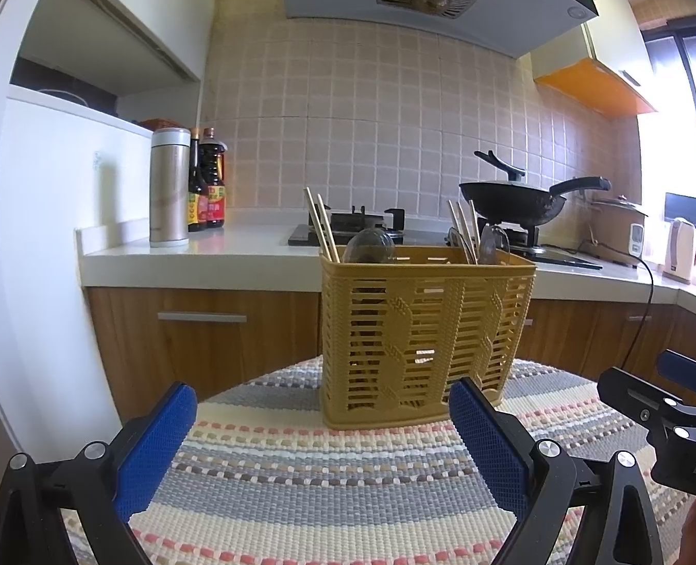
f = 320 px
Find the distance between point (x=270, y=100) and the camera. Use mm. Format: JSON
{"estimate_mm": 865}
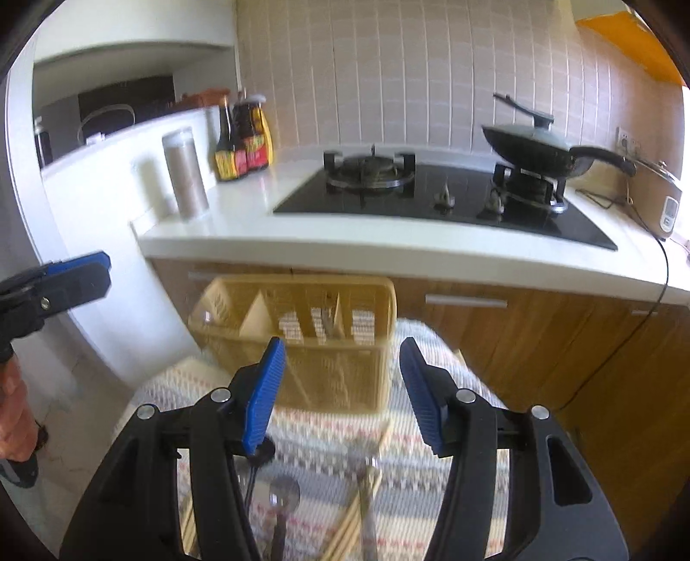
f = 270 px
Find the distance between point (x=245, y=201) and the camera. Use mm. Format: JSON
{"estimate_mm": 546}
